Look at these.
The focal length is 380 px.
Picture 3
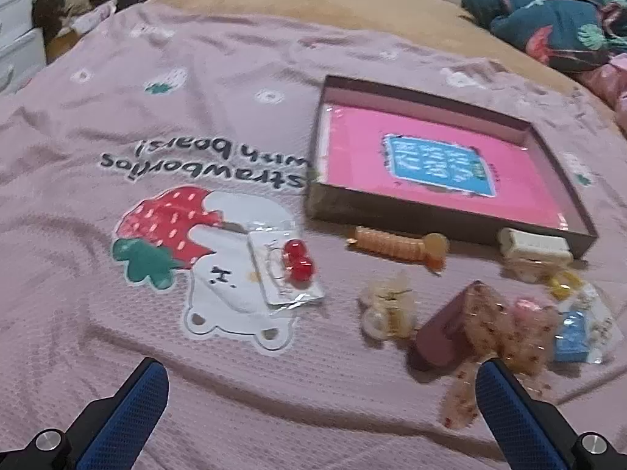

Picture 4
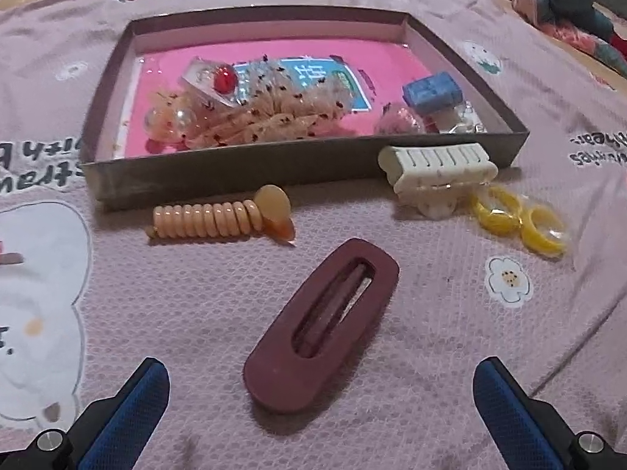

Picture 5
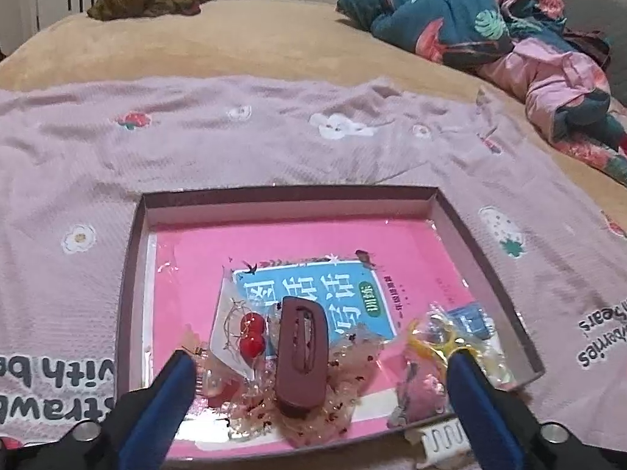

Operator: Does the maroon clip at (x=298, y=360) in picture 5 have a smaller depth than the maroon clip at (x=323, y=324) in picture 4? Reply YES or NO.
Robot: NO
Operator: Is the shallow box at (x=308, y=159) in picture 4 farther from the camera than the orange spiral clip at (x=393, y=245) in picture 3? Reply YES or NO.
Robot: NO
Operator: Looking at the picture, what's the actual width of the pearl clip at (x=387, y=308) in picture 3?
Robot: 35 mm
